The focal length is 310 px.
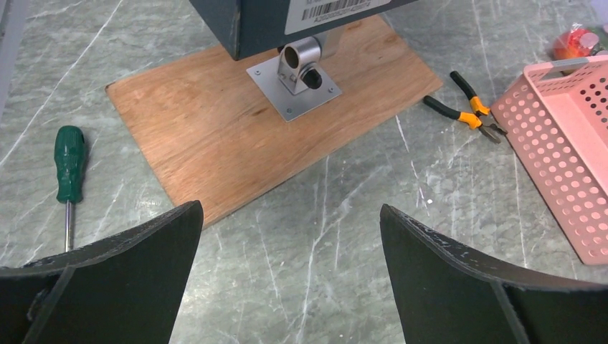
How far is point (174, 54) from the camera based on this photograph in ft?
1.430

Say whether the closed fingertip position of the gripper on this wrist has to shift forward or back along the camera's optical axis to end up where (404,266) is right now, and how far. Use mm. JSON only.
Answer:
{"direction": "back", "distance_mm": 36}

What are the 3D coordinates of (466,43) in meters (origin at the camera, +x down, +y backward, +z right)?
(-0.244, -0.572, 0.305)

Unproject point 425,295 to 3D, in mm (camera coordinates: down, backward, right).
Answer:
(37, -94, 38)

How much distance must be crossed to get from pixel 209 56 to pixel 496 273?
442 millimetres

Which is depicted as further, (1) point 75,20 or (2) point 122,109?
(1) point 75,20

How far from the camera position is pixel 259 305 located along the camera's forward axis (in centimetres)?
32.8

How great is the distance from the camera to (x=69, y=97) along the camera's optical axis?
1.247 feet

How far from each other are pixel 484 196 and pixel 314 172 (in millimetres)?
250

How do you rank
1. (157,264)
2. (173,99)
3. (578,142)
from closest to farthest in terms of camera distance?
(157,264) → (173,99) → (578,142)

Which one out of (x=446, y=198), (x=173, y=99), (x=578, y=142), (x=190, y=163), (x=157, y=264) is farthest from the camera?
(x=578, y=142)

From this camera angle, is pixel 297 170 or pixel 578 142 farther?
pixel 578 142

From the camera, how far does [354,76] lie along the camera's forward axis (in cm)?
46.7

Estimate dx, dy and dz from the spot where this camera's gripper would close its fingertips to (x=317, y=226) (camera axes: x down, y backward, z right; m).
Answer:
(0.047, -0.227, 0.024)

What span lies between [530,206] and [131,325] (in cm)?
52.6

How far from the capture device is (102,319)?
0.076m

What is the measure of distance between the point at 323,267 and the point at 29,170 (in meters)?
0.345

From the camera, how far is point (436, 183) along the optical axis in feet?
1.424

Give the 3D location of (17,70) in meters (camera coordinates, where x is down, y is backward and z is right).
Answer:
(-0.129, -0.382, -0.356)

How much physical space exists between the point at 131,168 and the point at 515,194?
0.524m

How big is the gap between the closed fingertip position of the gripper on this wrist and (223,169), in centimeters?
23.8

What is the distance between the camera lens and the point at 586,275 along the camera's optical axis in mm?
421

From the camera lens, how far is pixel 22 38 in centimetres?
40.1

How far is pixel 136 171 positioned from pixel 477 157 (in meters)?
0.473

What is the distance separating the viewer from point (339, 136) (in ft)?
1.380

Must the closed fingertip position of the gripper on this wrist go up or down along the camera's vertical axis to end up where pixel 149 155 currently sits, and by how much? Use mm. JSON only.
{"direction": "up", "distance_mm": 39}
